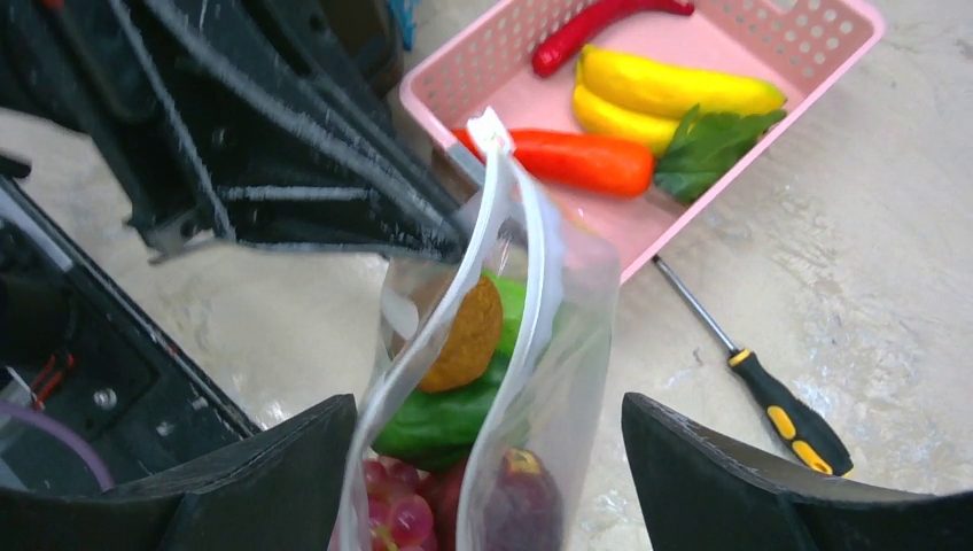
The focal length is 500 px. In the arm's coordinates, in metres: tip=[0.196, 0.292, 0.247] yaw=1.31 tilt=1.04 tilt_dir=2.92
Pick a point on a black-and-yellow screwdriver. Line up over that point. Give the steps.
Black-and-yellow screwdriver: at (792, 426)
Spot straight below the gripper: (506, 425)
Gap right in the picture ≈ 0.196 m
Gap up in the picture ≈ -0.002 m
Picture right, in the arm's axes = (cos(yaw), sin(yaw)) = (cos(1.31), sin(1.31)) = (0.258, 0.966)
Picture up, in the arm's axes = (-sin(yaw), cos(yaw)) = (-0.966, 0.258)
Move = gap right × picture right + gap up × picture up = 0.196 × (0.258, 0.966) + (-0.002) × (-0.966, 0.258) = (0.053, 0.189) m
Target = tip + move = (0.196, 0.292) + (0.053, 0.189) = (0.249, 0.481) m
Length of the move = √(0.053² + 0.189²) = 0.196 m
Lined up to begin with (within 0.02 m)? 0.196 ≥ 0.02, so no
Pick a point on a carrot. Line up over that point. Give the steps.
Carrot: at (574, 162)
Spot straight below the gripper: (506, 425)
Gap right in the picture ≈ 0.055 m
Gap up in the picture ≈ 0.193 m
Picture right, in the arm's axes = (cos(yaw), sin(yaw)) = (cos(1.31), sin(1.31)) = (0.258, 0.966)
Picture up, in the arm's axes = (-sin(yaw), cos(yaw)) = (-0.966, 0.258)
Move = gap right × picture right + gap up × picture up = 0.055 × (0.258, 0.966) + 0.193 × (-0.966, 0.258) = (-0.172, 0.103) m
Target = tip + move = (0.196, 0.292) + (-0.172, 0.103) = (0.024, 0.395) m
Length of the move = √((-0.172)² + 0.103²) = 0.200 m
Lined up to begin with (within 0.02 m)? 0.200 ≥ 0.02, so no
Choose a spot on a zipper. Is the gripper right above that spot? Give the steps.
Zipper: at (481, 214)
Spot straight below the gripper: (506, 425)
Gap right in the picture ≈ 0.000 m
Gap up in the picture ≈ 0.051 m
Picture right, in the arm's axes = (cos(yaw), sin(yaw)) = (cos(1.31), sin(1.31)) = (0.258, 0.966)
Picture up, in the arm's axes = (-sin(yaw), cos(yaw)) = (-0.966, 0.258)
Move = gap right × picture right + gap up × picture up = 0.000 × (0.258, 0.966) + 0.051 × (-0.966, 0.258) = (-0.049, 0.013) m
Target = tip + move = (0.196, 0.292) + (-0.049, 0.013) = (0.147, 0.305) m
Length of the move = √((-0.049)² + 0.013²) = 0.051 m
Lined up (within 0.02 m)? 0.051 ≥ 0.02, so no
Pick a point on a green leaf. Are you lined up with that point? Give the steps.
Green leaf: at (717, 144)
Spot straight below the gripper: (506, 425)
Gap right in the picture ≈ 0.157 m
Gap up in the picture ≈ 0.194 m
Picture right, in the arm's axes = (cos(yaw), sin(yaw)) = (cos(1.31), sin(1.31)) = (0.258, 0.966)
Picture up, in the arm's axes = (-sin(yaw), cos(yaw)) = (-0.966, 0.258)
Move = gap right × picture right + gap up × picture up = 0.157 × (0.258, 0.966) + 0.194 × (-0.966, 0.258) = (-0.147, 0.202) m
Target = tip + move = (0.196, 0.292) + (-0.147, 0.202) = (0.049, 0.494) m
Length of the move = √((-0.147)² + 0.202²) = 0.250 m
Lined up (within 0.02 m)? 0.250 ≥ 0.02, so no
